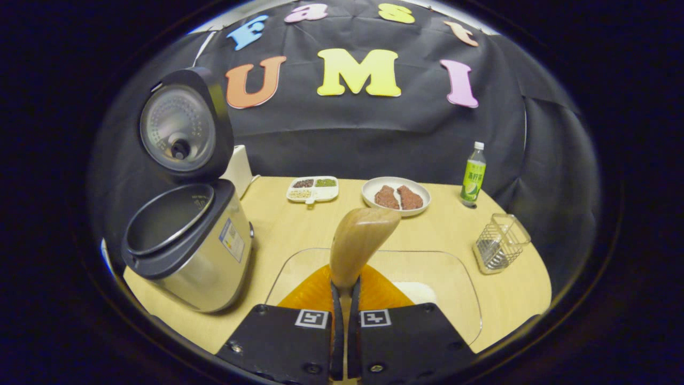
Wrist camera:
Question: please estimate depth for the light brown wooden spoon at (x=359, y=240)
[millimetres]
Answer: 86 millimetres.

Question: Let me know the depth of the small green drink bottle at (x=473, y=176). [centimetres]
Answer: 39.7 centimetres.

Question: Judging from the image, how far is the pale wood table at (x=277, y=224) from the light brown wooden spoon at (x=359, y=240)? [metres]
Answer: 0.344 metres.

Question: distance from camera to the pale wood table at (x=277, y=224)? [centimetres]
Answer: 38.4 centimetres.

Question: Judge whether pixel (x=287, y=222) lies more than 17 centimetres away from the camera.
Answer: Yes.

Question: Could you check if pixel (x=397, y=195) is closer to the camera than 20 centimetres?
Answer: No.

